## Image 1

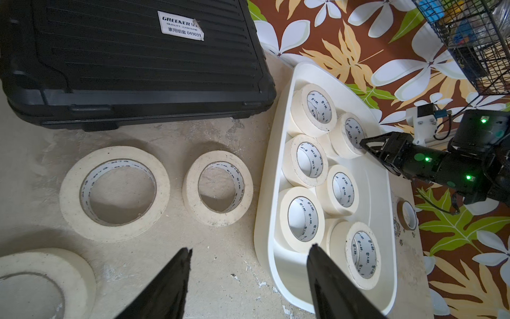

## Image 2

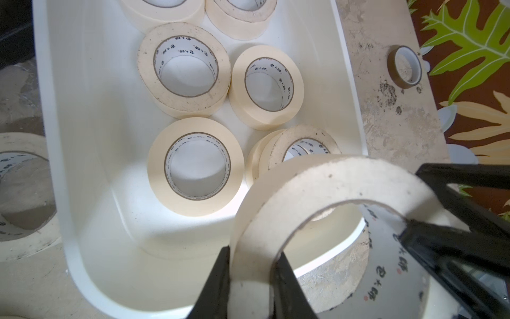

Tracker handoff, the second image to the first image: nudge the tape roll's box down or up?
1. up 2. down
2
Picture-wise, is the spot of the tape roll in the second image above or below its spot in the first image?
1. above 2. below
1
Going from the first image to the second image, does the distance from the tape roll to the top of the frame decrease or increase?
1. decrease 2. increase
1
